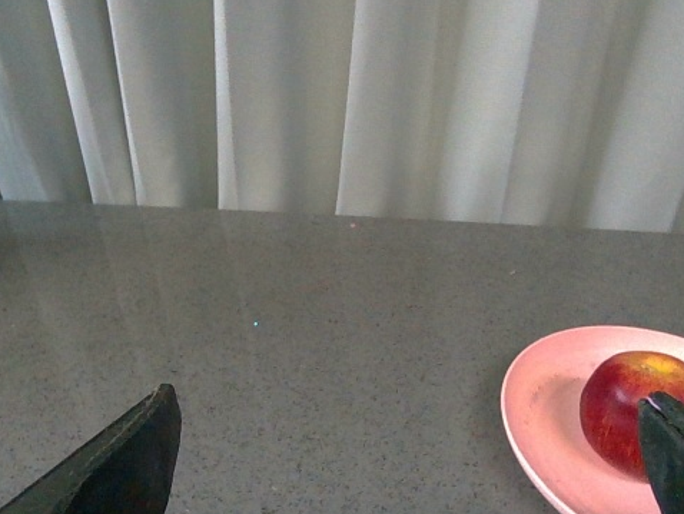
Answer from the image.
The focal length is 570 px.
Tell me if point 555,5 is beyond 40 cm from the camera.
yes
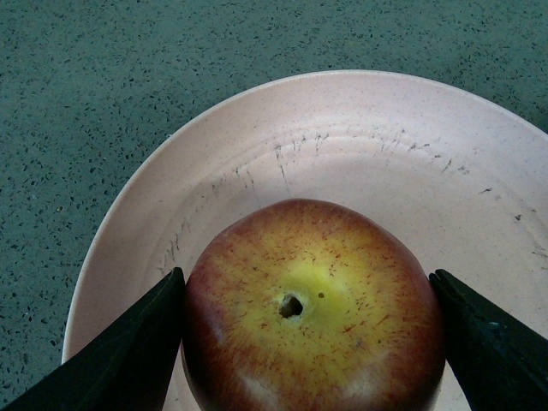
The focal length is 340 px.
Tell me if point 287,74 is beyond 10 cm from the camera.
yes
